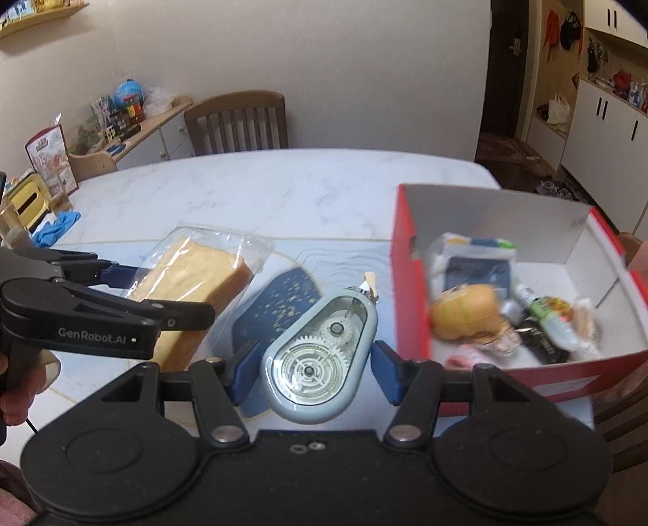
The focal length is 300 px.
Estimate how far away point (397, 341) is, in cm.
28.7
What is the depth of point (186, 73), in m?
0.99
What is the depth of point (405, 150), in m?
1.22
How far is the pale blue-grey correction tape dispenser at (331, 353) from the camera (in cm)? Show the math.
Actual size ~ 4.3 cm
Opposite edges: (299, 318), (359, 384)
Size in pixels = sqrt((359 - 299)**2 + (384 - 318)**2) = 89 px
Depth = focal length * actual size / size in pixels = 300 * 4.3 / 89 = 14.5 cm
